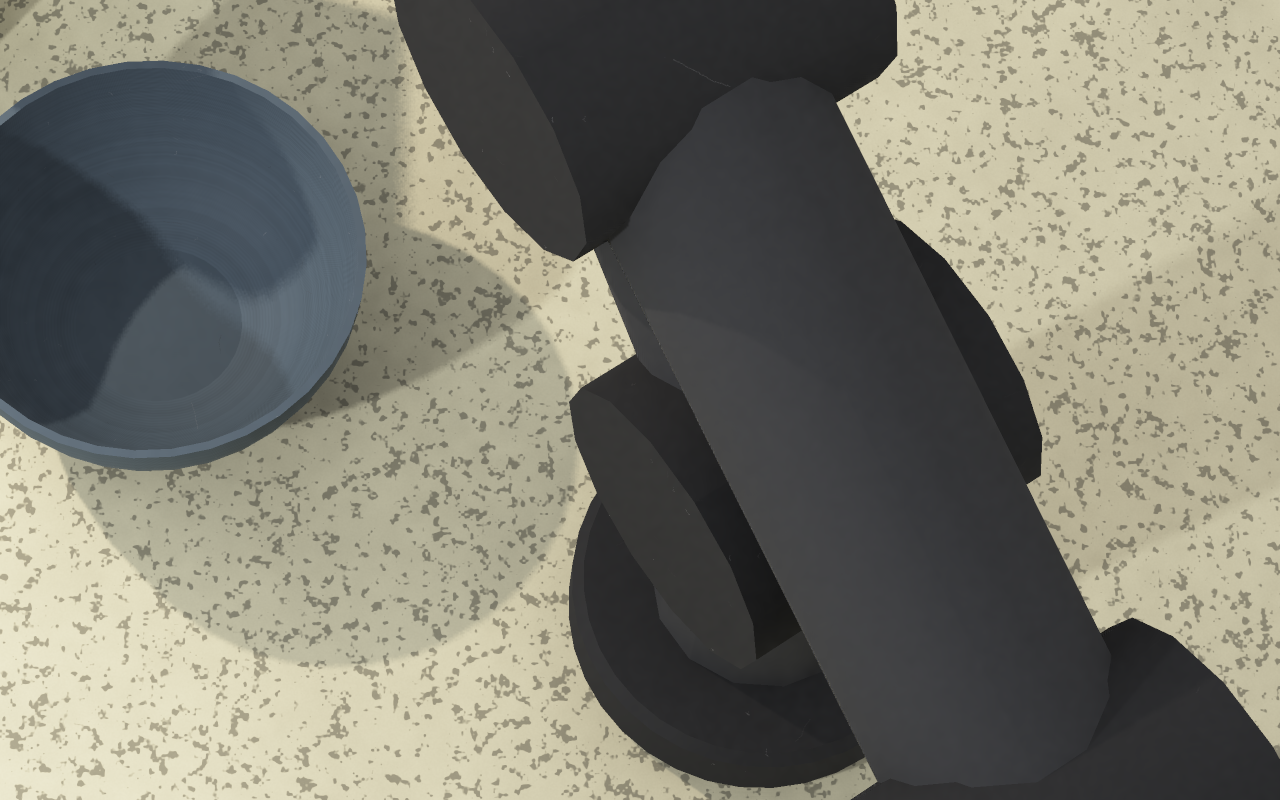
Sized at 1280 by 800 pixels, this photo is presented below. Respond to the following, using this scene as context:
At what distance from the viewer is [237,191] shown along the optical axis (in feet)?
4.52

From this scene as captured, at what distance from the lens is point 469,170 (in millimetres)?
1409

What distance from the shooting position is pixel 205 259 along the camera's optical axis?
1383 mm

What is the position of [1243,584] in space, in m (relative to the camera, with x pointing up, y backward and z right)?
(-0.069, -1.366, 0.225)

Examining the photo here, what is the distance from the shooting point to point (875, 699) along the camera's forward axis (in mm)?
1078

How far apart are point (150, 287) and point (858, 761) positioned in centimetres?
32.0

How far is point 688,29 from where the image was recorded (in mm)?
1051

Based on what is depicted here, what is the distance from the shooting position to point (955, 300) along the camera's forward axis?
3.779ft

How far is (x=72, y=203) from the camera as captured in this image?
137.4 centimetres

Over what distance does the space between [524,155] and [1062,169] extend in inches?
15.74

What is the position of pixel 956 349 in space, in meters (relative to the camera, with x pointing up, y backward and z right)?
(0.015, -1.094, 0.095)

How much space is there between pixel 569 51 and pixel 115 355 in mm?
380

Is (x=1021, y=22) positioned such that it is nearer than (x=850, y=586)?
No

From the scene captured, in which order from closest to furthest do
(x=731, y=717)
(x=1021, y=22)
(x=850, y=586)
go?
(x=850, y=586) → (x=731, y=717) → (x=1021, y=22)

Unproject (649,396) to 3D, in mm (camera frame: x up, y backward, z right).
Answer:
(1, -1141, 3)

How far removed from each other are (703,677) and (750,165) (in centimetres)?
29.2

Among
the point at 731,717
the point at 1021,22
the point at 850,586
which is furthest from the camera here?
the point at 1021,22

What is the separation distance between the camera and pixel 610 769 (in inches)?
52.14

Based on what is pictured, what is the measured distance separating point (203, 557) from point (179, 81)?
0.576 ft

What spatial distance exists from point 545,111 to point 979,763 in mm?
228

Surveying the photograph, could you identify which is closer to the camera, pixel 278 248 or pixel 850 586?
pixel 850 586

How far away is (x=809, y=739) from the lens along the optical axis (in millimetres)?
1297
